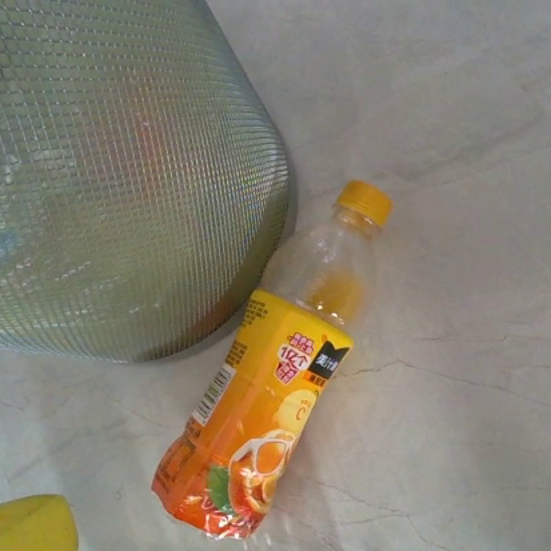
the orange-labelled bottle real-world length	20.1 cm
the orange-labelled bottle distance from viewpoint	26.7 cm
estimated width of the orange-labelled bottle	5.4 cm
